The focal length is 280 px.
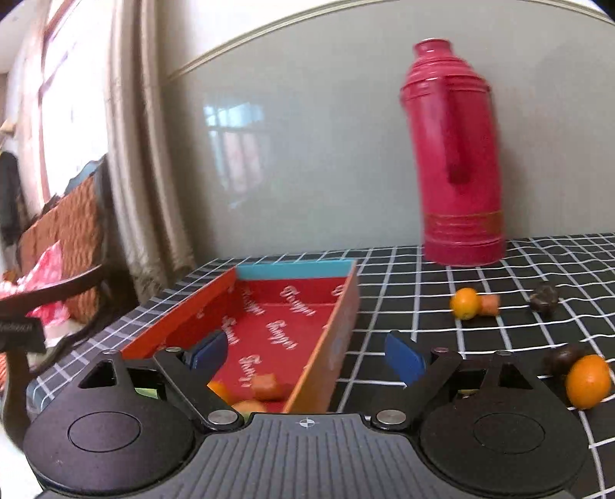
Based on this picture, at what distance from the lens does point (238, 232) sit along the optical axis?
2.281 feet

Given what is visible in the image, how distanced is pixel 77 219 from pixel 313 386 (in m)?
1.00

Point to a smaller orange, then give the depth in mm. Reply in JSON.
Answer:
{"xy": [465, 303], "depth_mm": 255}

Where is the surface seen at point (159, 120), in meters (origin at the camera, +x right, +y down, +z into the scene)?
(-0.376, -0.369, 0.593)

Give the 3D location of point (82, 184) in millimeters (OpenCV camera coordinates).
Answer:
(-768, -278, 730)

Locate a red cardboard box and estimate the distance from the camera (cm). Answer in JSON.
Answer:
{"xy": [246, 296], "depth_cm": 39.4}

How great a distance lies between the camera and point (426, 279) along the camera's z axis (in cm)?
37.9

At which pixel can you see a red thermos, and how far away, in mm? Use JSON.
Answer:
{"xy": [457, 161], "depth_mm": 323}

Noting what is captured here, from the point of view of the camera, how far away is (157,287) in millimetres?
647

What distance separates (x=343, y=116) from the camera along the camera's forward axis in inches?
20.47

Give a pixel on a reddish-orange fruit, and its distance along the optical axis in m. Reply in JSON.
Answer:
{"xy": [489, 305], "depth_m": 0.251}

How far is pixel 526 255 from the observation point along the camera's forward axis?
367 mm

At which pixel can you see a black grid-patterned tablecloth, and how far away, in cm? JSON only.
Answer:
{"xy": [423, 307], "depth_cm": 31.3}

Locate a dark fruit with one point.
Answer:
(561,357)

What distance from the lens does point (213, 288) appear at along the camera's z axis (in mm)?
338

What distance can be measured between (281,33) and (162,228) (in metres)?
0.56

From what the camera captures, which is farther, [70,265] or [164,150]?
[70,265]

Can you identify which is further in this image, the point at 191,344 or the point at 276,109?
the point at 276,109

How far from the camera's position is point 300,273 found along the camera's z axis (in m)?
0.36

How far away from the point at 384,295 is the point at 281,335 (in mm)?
144

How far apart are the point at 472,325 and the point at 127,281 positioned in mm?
832

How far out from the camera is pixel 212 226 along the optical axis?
0.72m

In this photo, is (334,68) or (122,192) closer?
(334,68)
